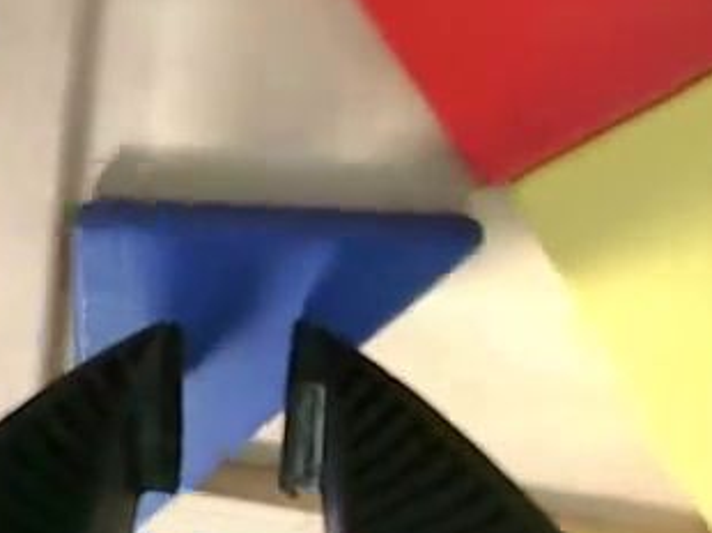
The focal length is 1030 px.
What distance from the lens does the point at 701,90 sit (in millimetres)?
114

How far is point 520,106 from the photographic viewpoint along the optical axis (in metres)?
0.114

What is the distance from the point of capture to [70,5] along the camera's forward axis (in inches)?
4.23

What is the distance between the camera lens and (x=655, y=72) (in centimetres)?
11.3

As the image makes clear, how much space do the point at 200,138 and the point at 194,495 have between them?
0.164 feet

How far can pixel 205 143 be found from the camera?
12.2 cm

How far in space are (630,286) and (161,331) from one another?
0.055 m

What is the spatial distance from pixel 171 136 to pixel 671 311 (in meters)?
0.063

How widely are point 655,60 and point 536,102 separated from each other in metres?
0.013

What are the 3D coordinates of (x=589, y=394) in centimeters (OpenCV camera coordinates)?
(3.1, 1.7, 14.3)

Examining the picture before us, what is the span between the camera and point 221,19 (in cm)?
11.5

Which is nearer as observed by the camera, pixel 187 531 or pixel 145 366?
pixel 145 366

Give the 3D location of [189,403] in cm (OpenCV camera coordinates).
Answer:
(-2.1, 1.7, 13.0)

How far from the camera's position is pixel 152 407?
109 millimetres

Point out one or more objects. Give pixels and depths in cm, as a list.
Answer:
- square wooden tray [28, 26]: 10.8 cm

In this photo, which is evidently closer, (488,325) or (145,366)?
(145,366)

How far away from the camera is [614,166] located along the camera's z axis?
0.118 meters
